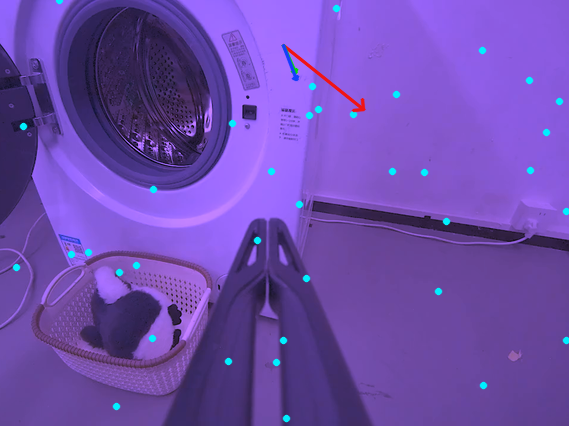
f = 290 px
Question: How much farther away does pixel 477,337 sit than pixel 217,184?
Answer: Around 6.9 inches

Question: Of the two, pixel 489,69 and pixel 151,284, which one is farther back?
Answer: Pixel 489,69

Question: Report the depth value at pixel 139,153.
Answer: Around 24.9 inches

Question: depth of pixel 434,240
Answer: Around 40.2 inches

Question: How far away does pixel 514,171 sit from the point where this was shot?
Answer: Around 35.9 inches

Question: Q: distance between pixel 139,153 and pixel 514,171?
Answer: Around 41.5 inches

